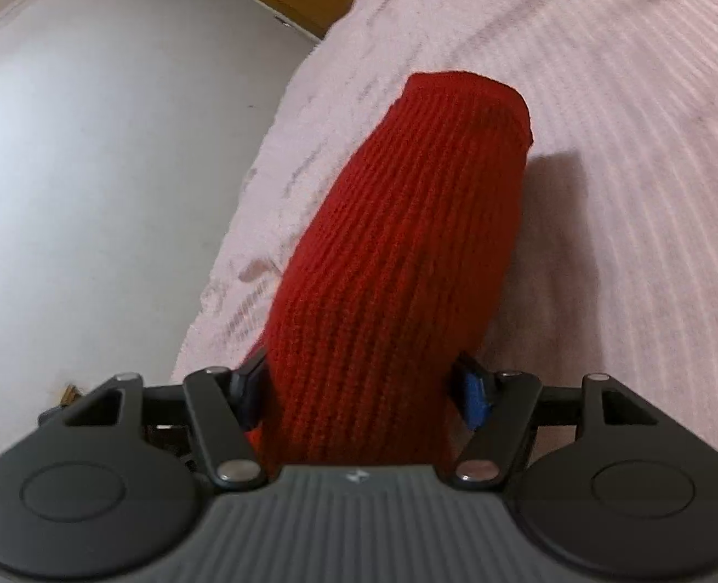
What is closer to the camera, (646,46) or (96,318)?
(646,46)

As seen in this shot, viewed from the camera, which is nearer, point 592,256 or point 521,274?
point 592,256

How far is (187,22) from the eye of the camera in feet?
7.706

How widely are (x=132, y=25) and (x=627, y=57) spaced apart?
3.033 m

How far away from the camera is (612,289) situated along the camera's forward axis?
0.188 metres

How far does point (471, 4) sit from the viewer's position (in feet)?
1.540

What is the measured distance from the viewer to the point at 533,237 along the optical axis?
25.1 cm

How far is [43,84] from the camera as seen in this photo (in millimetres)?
1612

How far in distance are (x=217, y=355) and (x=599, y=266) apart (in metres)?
0.683

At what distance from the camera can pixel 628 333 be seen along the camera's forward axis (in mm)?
171

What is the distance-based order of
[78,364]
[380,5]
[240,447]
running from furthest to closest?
[78,364], [380,5], [240,447]

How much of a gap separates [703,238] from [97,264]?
2103 millimetres

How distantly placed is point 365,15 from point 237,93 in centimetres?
178.9

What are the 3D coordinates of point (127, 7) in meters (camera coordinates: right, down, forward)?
(-1.684, -1.997, 2.055)

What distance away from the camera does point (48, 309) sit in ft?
4.856

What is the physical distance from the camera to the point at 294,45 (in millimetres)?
2955

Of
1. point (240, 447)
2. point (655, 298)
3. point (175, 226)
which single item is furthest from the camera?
point (175, 226)

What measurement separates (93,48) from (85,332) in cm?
180.4

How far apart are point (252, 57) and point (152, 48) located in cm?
79.7

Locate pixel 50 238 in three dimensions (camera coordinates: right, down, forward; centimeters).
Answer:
(-149.0, -22.1, 154.7)

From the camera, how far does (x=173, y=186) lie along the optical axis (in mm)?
2034

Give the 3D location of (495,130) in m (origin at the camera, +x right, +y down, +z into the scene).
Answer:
(0.059, -0.068, 0.158)

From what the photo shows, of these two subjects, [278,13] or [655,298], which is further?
[278,13]
